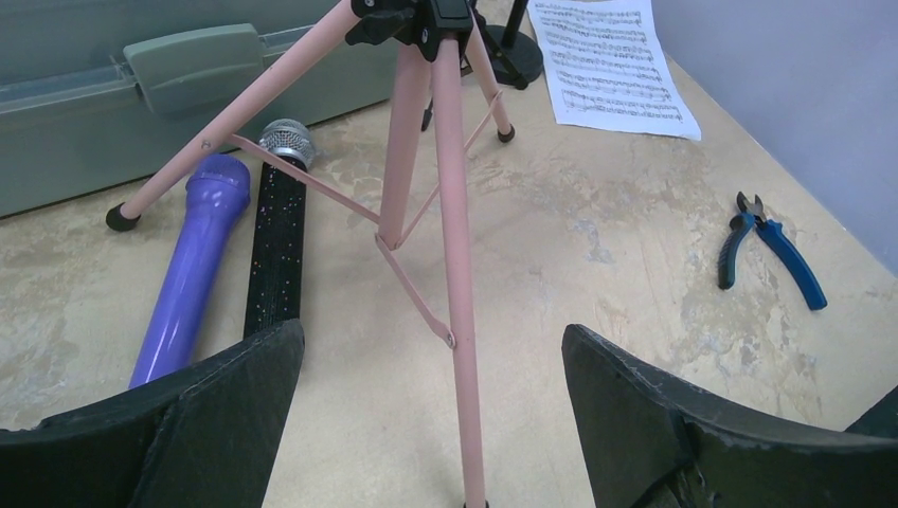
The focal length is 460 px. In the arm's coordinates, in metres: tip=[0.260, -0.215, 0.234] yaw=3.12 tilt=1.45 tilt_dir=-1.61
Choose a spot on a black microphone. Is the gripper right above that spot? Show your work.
Black microphone: at (277, 234)
Spot straight below the gripper: (385, 463)
Offset right in the image ≈ -0.103 m
Offset up in the image ≈ 0.159 m
Image right, in the arm's axes = (cos(yaw), sin(yaw)) = (cos(3.12), sin(3.12)) = (-1.000, 0.022)
Image up, in the arm's axes = (-sin(yaw), cos(yaw)) = (-0.022, -1.000)
Move = offset right * image right + offset up * image up = -0.103 * (-1.000, 0.022) + 0.159 * (-0.022, -1.000) = (0.100, -0.161) m
New position = tip + move = (0.260, -0.215) + (0.100, -0.161) = (0.360, -0.376) m
Distance to move = sqrt(0.100^2 + (-0.161)^2) = 0.190 m
Lined up (within 0.02 m)? 0.190 >= 0.02, so no
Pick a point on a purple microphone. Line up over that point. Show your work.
Purple microphone: at (192, 287)
Spot straight below the gripper: (385, 463)
Offset right in the image ≈ -0.154 m
Offset up in the image ≈ 0.106 m
Image right, in the arm's axes = (cos(yaw), sin(yaw)) = (cos(3.12), sin(3.12)) = (-1.000, 0.022)
Image up, in the arm's axes = (-sin(yaw), cos(yaw)) = (-0.022, -1.000)
Move = offset right * image right + offset up * image up = -0.154 * (-1.000, 0.022) + 0.106 * (-0.022, -1.000) = (0.152, -0.109) m
New position = tip + move = (0.260, -0.215) + (0.152, -0.109) = (0.412, -0.324) m
Distance to move = sqrt(0.152^2 + (-0.109)^2) = 0.187 m
Lined up to begin with (within 0.02 m)? 0.187 >= 0.02, so no
